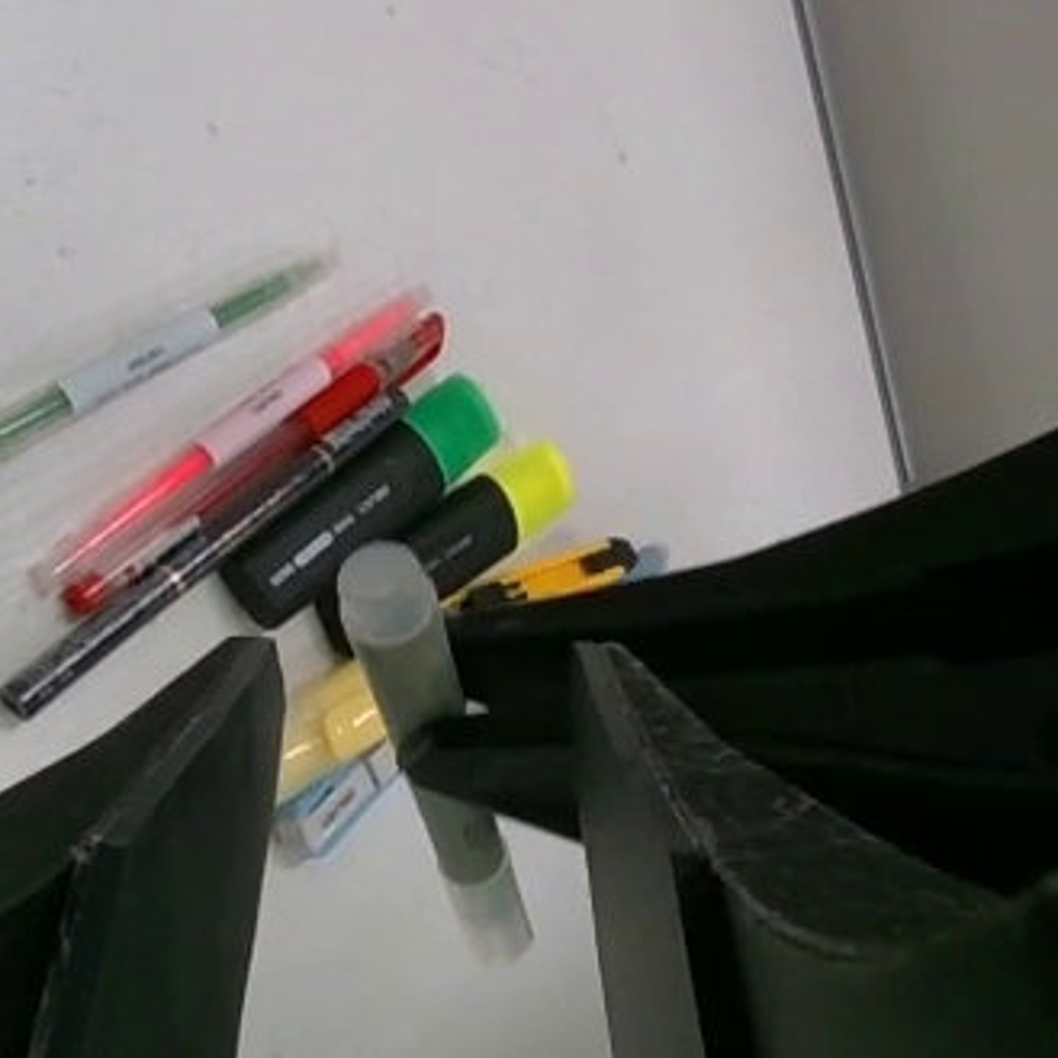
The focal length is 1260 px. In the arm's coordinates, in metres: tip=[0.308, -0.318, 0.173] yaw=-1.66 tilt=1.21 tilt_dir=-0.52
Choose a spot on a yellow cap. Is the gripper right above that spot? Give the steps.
Yellow cap: at (538, 483)
Going straight down, the gripper lands at: (411, 663)
Gap right in the image ≈ 0.203 m
Gap up in the image ≈ 0.063 m
Image right, in the arm's axes = (cos(yaw), sin(yaw)) = (cos(-1.66), sin(-1.66)) = (-0.089, -0.996)
Image up, in the arm's axes = (-sin(yaw), cos(yaw)) = (0.996, -0.089)
Move = gap right × image right + gap up × image up = 0.203 × (-0.089, -0.996) + 0.063 × (0.996, -0.089) = (0.045, -0.208) m
Goal = tip + move = (0.308, -0.318) + (0.045, -0.208) = (0.353, -0.526) m
Length of the move = √(0.045² + (-0.208)²) = 0.213 m
Lined up (within 0.02 m)? 0.213 ≥ 0.02, so no
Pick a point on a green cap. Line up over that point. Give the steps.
Green cap: at (451, 419)
Going straight down, the gripper lands at: (411, 663)
Gap right in the image ≈ 0.162 m
Gap up in the image ≈ 0.078 m
Image right, in the arm's axes = (cos(yaw), sin(yaw)) = (cos(-1.66), sin(-1.66)) = (-0.089, -0.996)
Image up, in the arm's axes = (-sin(yaw), cos(yaw)) = (0.996, -0.089)
Move = gap right × image right + gap up × image up = 0.162 × (-0.089, -0.996) + 0.078 × (0.996, -0.089) = (0.063, -0.168) m
Goal = tip + move = (0.308, -0.318) + (0.063, -0.168) = (0.371, -0.486) m
Length of the move = √(0.063² + (-0.168)²) = 0.179 m
Already lined up (within 0.02 m)? 0.179 ≥ 0.02, so no
